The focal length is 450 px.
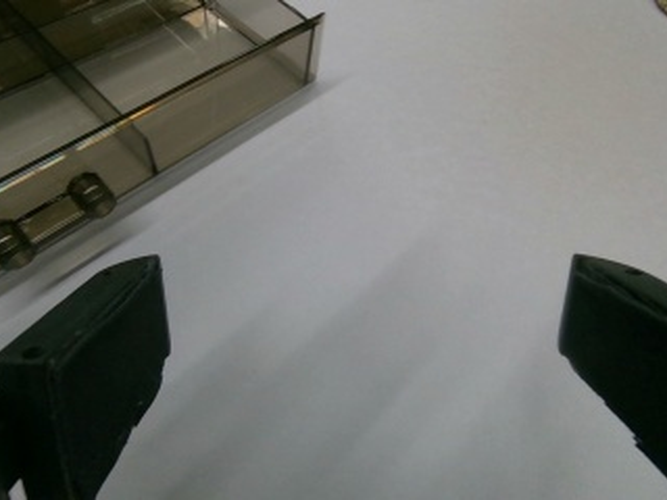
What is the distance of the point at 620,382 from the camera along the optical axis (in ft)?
0.26

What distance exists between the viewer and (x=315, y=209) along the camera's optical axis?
6.22 inches

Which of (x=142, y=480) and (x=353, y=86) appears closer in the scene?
(x=142, y=480)

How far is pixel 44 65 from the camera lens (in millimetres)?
168

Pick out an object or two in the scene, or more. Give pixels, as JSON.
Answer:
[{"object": "clear bar handle", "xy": [46, 221]}]

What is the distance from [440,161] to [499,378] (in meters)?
0.08

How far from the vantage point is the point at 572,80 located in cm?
21.4

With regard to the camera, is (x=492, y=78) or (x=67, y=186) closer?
(x=67, y=186)

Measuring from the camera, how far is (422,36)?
21.7cm

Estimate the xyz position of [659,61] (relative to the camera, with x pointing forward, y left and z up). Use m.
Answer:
(0.231, -0.163, 0.094)

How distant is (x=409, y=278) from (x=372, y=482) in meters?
0.06

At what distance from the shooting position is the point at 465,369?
0.14m

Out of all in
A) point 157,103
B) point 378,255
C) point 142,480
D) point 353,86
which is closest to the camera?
point 142,480

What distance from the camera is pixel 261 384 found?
0.412 ft

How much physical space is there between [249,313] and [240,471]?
0.04m

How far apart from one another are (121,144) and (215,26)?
97mm

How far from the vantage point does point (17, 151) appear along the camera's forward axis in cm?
15.3

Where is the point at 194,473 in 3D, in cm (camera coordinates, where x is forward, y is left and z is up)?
(11.2, 3.5, -5.7)
